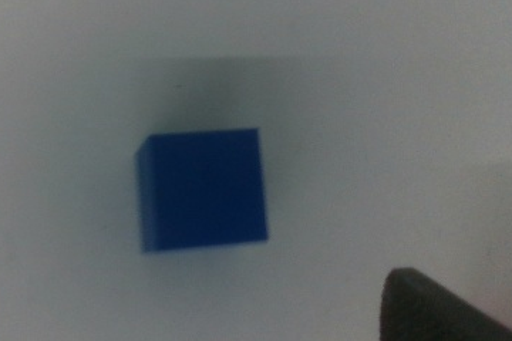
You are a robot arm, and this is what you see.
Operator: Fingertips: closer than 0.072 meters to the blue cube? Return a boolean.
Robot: false
